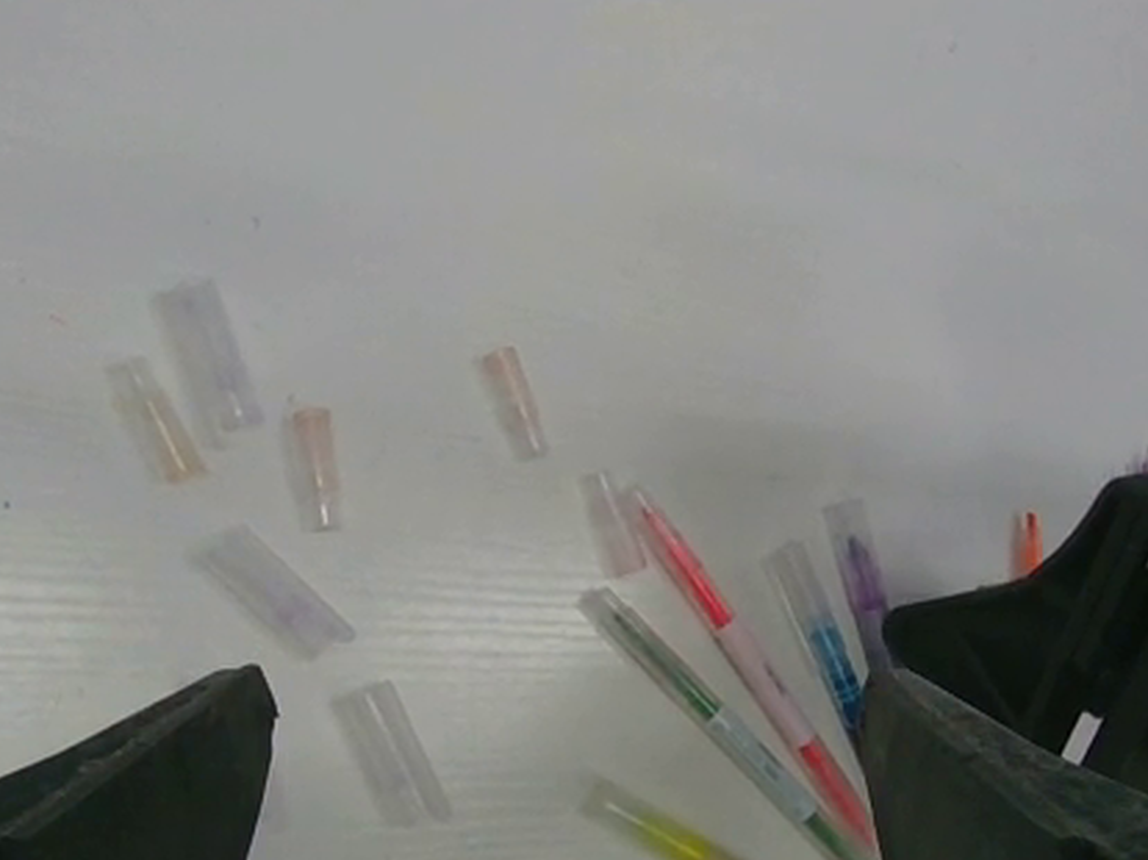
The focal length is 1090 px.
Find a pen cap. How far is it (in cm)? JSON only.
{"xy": [372, 717], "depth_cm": 30.1}
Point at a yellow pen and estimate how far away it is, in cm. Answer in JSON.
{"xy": [608, 805], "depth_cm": 32.7}
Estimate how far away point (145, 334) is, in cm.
28.7
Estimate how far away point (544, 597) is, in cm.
32.7
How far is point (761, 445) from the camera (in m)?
0.368
